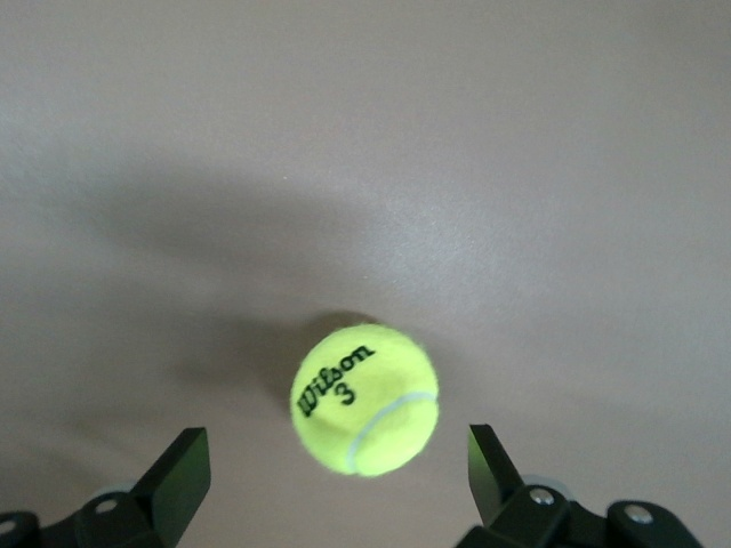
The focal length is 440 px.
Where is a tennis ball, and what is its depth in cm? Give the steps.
Location: (363, 408)
Opposite edges: (364, 324), (364, 475)
Size in the image = 475 - 324 = 151 px
True size ≈ 6.6 cm
Depth = focal length × true size / size in the image = 440 × 6.6 / 151 = 19.2 cm
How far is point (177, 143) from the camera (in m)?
0.219
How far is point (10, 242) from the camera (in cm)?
21.6
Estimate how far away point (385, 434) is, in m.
0.184
